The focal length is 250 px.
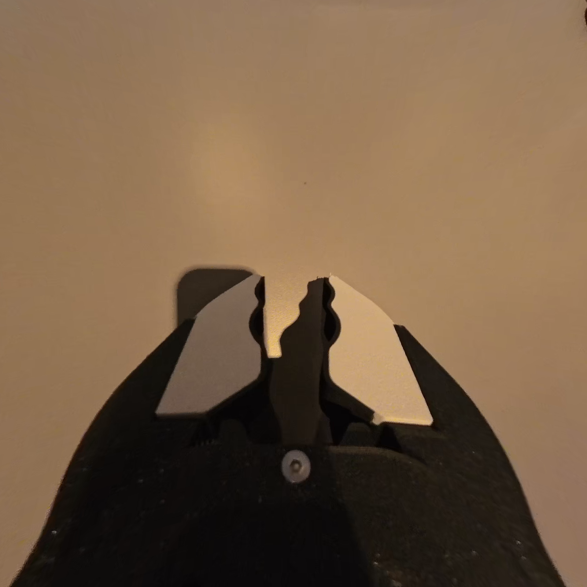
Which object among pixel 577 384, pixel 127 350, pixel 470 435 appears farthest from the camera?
pixel 577 384

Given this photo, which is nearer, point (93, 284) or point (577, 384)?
point (93, 284)

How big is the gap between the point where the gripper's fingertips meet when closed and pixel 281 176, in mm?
71

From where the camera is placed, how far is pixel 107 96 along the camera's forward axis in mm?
156

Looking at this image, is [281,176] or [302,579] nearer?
[302,579]

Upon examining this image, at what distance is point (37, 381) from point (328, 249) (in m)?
0.172

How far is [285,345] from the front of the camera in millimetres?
144

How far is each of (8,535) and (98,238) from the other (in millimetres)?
147

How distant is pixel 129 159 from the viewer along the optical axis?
5.95 inches

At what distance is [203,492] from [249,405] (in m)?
0.027

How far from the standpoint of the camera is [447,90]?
0.191 metres

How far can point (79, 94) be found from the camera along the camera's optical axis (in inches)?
6.07

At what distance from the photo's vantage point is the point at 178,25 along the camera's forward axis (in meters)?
0.171

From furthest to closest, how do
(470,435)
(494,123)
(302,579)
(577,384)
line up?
(494,123) → (577,384) → (470,435) → (302,579)

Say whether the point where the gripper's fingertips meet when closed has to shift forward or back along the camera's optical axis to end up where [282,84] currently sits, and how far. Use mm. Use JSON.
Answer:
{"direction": "forward", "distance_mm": 29}

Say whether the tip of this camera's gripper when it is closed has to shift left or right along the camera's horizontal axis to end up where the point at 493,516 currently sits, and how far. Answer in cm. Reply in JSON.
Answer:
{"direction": "right", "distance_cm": 3.8}

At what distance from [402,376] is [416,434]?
0.017 m

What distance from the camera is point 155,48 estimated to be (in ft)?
0.545

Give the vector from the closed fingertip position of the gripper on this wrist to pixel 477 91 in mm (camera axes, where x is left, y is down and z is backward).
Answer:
(-145, -151, -50)

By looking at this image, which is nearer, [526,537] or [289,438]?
[526,537]

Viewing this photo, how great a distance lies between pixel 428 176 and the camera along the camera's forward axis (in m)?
0.176

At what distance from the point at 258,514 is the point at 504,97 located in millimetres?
304

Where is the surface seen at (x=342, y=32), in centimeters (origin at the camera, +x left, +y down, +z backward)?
(-3.7, -20.0, -18.8)

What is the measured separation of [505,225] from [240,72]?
0.707ft

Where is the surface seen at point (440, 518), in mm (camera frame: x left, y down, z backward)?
(-26, 40, -44)

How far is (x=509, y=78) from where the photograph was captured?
20.0cm

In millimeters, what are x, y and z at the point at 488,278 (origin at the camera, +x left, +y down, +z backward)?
(-132, -10, -167)
